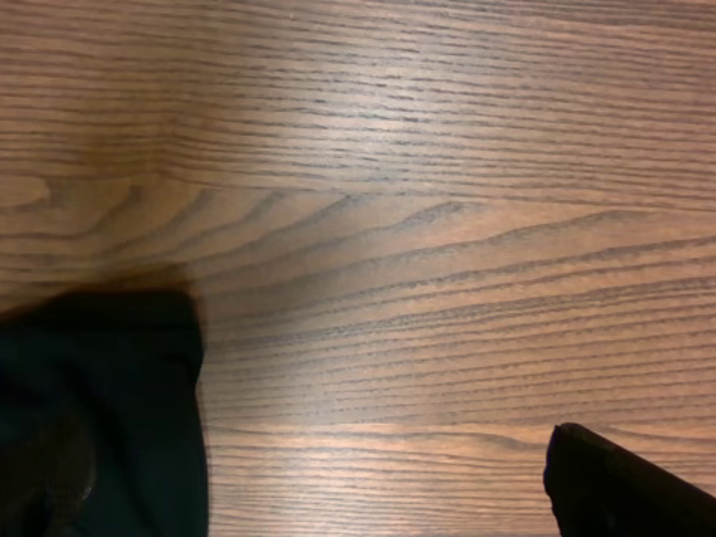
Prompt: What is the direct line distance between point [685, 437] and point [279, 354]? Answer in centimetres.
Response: 24.1 cm

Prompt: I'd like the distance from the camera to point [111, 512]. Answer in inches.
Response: 9.0 in

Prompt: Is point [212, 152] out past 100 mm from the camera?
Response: yep

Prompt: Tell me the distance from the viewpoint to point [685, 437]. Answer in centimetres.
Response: 29.3 cm

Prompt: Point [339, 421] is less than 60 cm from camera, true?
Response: yep

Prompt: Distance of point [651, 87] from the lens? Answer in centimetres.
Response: 23.6 cm

